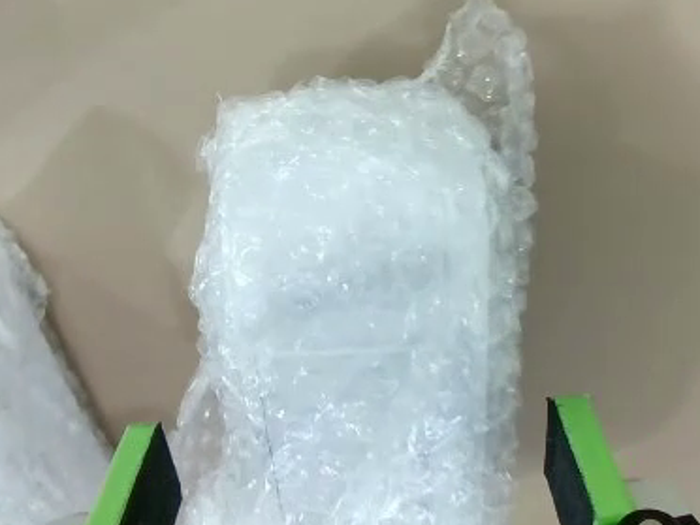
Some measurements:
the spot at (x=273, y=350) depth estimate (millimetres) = 125
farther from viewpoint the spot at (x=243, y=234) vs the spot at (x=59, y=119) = spot at (x=59, y=119)
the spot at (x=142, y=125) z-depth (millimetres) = 205
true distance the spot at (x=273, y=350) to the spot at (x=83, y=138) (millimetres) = 127
